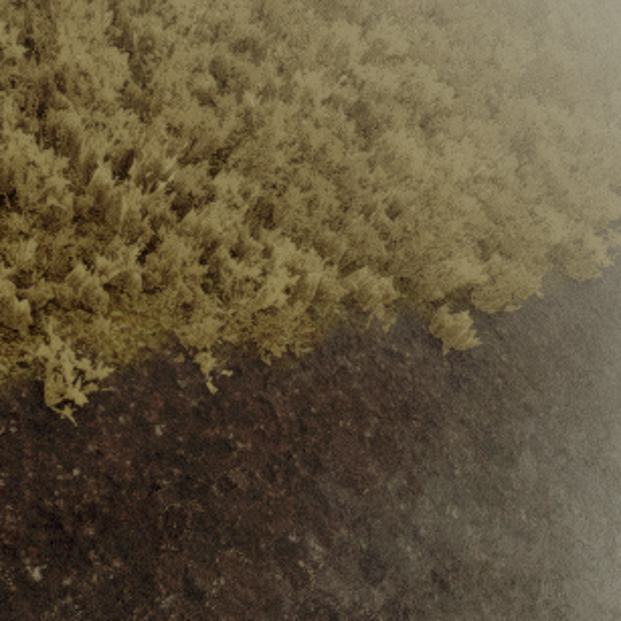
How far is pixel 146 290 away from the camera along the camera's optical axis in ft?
17.1

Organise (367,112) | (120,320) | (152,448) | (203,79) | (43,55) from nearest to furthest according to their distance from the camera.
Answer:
1. (152,448)
2. (120,320)
3. (43,55)
4. (203,79)
5. (367,112)

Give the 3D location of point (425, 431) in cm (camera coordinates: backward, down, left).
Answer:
(-603, 118, -111)

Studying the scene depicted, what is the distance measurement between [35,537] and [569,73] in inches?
546

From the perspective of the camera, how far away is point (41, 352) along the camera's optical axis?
3909 mm

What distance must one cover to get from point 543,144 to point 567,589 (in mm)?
7014

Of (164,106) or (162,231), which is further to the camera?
(164,106)

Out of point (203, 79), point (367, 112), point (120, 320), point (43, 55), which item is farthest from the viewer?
point (367, 112)

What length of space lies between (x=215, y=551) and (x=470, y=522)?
2.59m

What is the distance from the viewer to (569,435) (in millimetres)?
7399

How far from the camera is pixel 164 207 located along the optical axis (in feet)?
18.0

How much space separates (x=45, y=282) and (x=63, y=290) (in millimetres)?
270

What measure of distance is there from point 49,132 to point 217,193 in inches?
54.5

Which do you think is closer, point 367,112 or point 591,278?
point 367,112

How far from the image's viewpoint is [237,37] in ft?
24.6

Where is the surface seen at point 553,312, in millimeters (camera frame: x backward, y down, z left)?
(-8896, 67, -3374)

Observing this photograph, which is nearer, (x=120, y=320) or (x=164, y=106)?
(x=120, y=320)

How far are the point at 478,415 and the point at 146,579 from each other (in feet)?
13.1

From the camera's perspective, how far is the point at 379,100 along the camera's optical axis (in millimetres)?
8676

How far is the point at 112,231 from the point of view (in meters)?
5.38

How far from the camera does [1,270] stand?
4.30 metres

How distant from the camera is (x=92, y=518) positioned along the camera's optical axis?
391 cm

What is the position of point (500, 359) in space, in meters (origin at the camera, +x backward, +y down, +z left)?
(-7.48, 0.60, -2.24)
